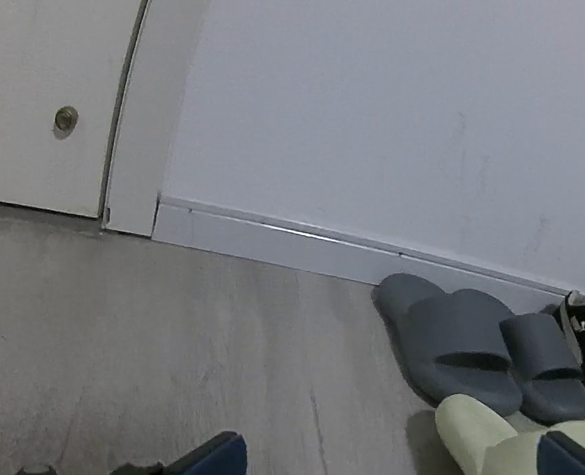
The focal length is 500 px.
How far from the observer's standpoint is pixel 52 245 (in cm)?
56.2

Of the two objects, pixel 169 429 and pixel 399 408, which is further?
pixel 399 408

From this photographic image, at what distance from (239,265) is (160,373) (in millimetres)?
236

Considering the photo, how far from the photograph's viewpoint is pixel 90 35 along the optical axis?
0.536m

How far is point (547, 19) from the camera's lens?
0.541 meters

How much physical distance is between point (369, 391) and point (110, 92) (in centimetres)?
45.3

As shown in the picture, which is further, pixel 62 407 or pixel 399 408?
pixel 399 408

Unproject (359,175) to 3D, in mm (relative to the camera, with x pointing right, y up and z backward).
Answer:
(82, 79, -624)

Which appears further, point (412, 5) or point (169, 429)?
point (412, 5)

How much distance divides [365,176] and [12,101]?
0.473 m

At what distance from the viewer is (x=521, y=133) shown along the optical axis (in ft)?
1.983

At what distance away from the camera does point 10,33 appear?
1.713 feet

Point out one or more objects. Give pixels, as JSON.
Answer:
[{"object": "green slides", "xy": [493, 465]}]

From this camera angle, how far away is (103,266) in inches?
21.42

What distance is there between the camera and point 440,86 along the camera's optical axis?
1.904ft

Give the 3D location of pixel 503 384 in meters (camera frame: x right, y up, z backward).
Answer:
(0.212, -0.148, -0.459)

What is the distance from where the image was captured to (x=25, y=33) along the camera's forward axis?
0.525 meters

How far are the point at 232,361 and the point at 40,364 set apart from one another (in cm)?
17.6
